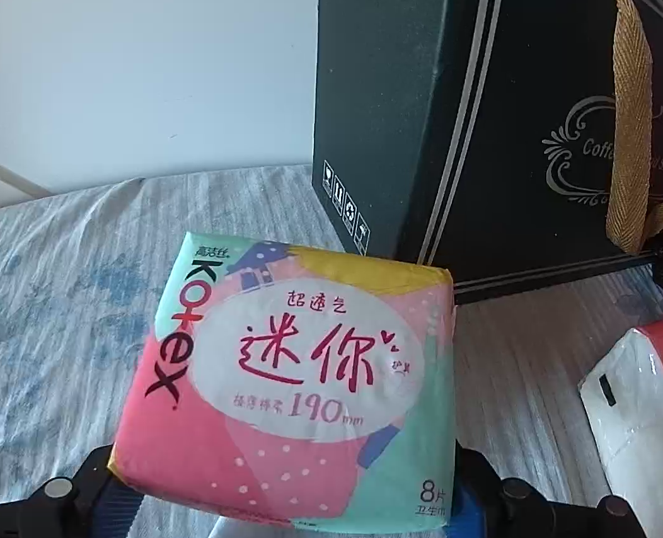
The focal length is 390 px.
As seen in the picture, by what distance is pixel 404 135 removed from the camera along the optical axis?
12.3cm

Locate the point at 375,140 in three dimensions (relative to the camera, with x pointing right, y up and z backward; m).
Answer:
(0.018, 0.049, -0.143)

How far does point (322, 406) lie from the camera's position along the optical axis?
0.080 metres

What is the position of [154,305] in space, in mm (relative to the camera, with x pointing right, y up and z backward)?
(-83, -16, -169)

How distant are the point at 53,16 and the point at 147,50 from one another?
7.3 centimetres

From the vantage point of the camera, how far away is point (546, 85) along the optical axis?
104mm

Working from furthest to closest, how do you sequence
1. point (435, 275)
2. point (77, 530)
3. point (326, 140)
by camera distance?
point (326, 140) → point (435, 275) → point (77, 530)

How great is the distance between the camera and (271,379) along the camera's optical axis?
0.082 m

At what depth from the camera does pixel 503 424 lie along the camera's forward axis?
5.53 inches

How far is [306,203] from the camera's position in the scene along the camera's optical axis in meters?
0.233

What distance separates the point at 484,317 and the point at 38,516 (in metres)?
0.189

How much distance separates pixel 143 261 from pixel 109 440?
99 mm

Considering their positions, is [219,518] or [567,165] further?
[567,165]

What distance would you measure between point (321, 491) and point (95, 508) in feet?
0.161

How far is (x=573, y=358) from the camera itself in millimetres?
167

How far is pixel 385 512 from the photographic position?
7.0 cm

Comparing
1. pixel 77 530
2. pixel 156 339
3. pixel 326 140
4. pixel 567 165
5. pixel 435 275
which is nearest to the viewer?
pixel 77 530

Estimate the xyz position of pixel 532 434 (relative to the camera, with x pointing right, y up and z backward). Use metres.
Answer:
(0.087, -0.066, -0.137)

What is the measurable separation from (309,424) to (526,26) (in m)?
0.123

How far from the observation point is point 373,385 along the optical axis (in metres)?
0.084

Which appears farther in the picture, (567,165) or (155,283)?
(155,283)

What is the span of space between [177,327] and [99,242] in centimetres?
14.8

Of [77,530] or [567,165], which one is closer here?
[77,530]
